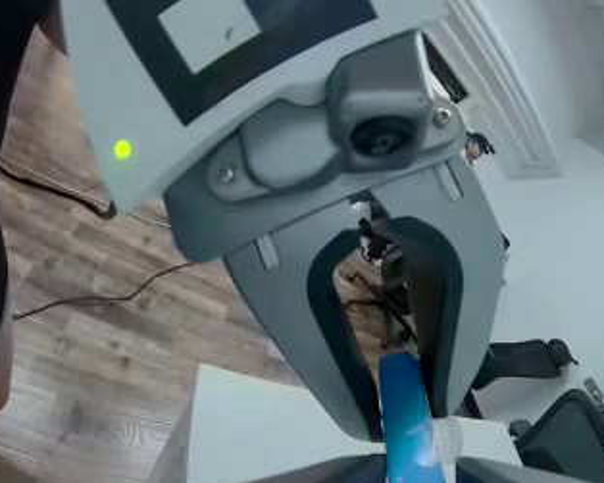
What is the depth value of the spot at (x=531, y=214)?
=> 89.6 inches
Tell me if the spot at (x=312, y=447) is farther away than the box at (x=414, y=478). Reply YES or NO.
=> YES
In the actual world, the spot at (x=479, y=99) is how far from the box at (x=414, y=478)?
=> 129.1 inches
Checking: how far is the spot at (x=504, y=95) from my camera right now?
=> 86.2 inches
Estimate the distance from the camera to the spot at (x=576, y=172).
=> 81.5 inches
